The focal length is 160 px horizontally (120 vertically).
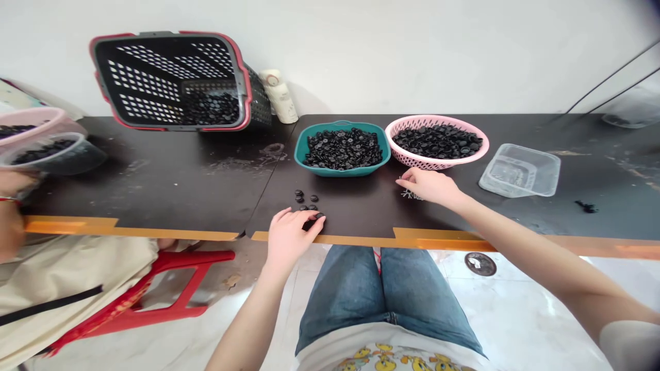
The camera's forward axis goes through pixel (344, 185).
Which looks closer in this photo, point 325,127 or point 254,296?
point 254,296

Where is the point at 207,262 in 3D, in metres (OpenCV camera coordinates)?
(-0.684, 0.511, 0.817)

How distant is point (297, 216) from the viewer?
29.2cm

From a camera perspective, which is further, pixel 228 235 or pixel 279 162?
pixel 279 162

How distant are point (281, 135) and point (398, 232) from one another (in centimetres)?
52.2

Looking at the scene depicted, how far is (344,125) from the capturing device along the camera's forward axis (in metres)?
0.44

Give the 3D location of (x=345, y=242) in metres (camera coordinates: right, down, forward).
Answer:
(0.002, 0.147, 0.320)

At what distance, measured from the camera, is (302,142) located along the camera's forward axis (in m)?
0.41

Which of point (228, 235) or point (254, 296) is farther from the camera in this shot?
point (228, 235)

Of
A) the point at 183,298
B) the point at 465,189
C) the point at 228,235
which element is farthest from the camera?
the point at 183,298

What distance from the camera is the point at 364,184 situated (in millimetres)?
421

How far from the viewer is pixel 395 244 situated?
12.34 inches

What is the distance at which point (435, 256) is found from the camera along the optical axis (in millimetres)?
859

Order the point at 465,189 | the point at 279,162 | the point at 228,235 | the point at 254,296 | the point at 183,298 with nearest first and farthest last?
the point at 254,296 → the point at 228,235 → the point at 465,189 → the point at 279,162 → the point at 183,298

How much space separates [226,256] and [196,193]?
2.819 feet

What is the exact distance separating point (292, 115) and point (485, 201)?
64.9 cm

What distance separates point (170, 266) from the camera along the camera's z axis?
60.9cm

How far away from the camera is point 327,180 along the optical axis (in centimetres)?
43.3

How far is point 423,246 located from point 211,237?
16.57 inches

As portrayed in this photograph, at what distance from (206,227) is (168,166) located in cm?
32.4

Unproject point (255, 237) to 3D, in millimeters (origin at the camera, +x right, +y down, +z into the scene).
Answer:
(-178, 138, 329)

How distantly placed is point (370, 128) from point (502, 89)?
538 mm

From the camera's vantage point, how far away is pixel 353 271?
0.43 metres
